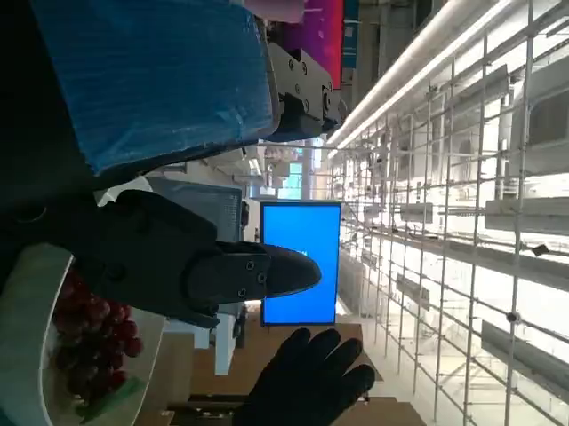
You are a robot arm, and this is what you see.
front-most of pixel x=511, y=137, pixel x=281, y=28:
pixel x=281, y=28
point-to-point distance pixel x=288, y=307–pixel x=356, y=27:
4.2 metres
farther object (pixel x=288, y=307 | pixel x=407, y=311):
pixel x=407, y=311
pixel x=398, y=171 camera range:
4.5 metres
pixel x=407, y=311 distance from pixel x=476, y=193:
1.7 metres
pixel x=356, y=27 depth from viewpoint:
4.5 metres
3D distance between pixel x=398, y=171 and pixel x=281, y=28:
2.9 metres
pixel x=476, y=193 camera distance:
3.0 metres
